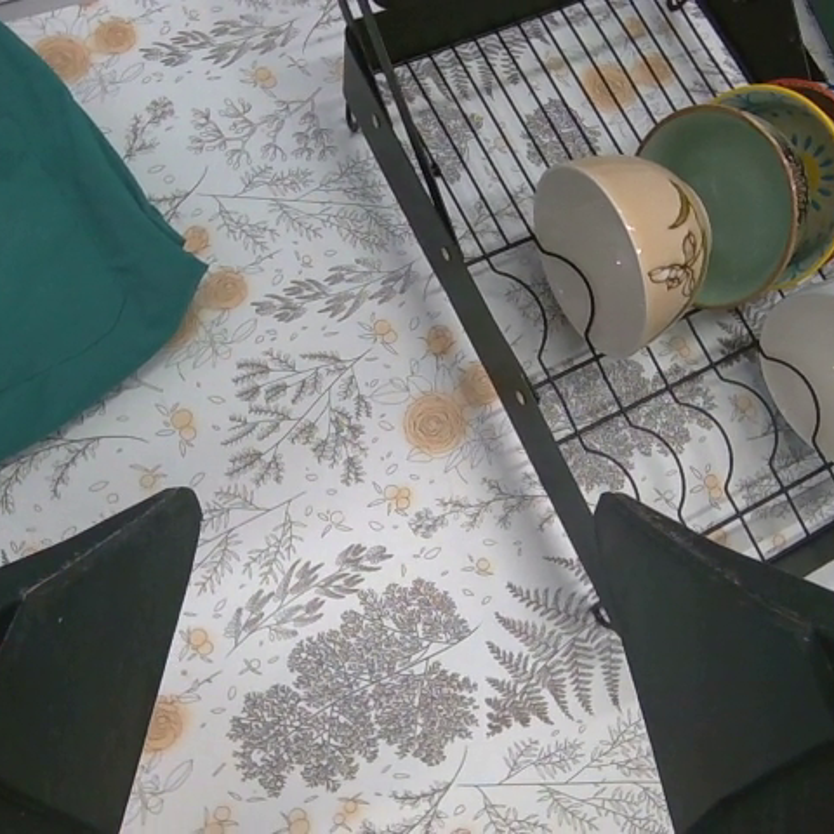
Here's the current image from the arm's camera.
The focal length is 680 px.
To reach the cream bowl at 617,218, the yellow-rimmed bowl at 822,152 would have to move horizontally in the image, toward the left.
The sideways direction that takes the gripper away from the green bowl at 721,152 is left.
